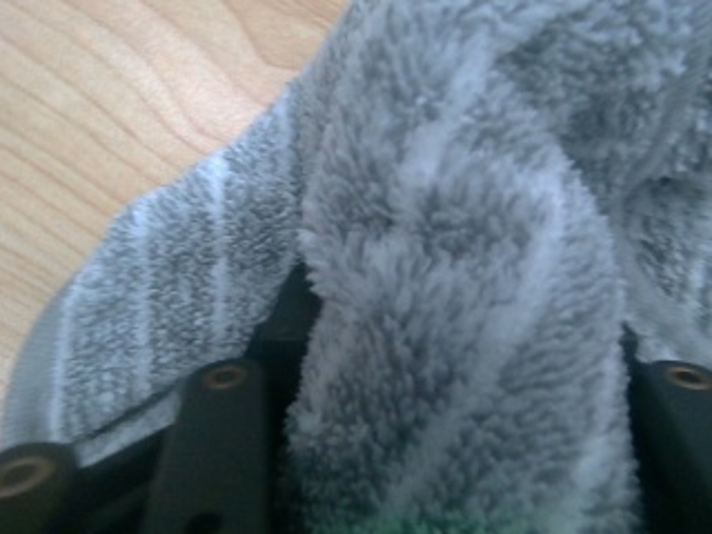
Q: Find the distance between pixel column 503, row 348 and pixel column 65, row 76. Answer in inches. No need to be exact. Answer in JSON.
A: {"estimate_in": 5}
